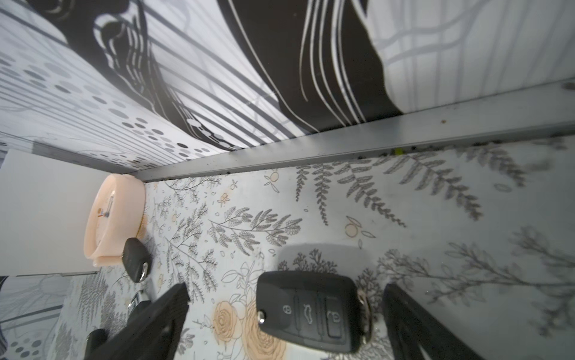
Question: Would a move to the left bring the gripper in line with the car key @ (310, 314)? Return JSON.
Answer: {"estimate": false}

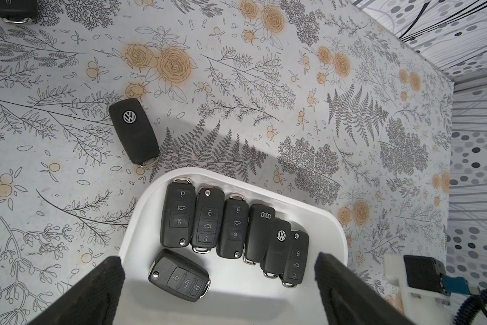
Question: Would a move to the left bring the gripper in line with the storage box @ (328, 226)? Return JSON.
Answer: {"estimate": false}

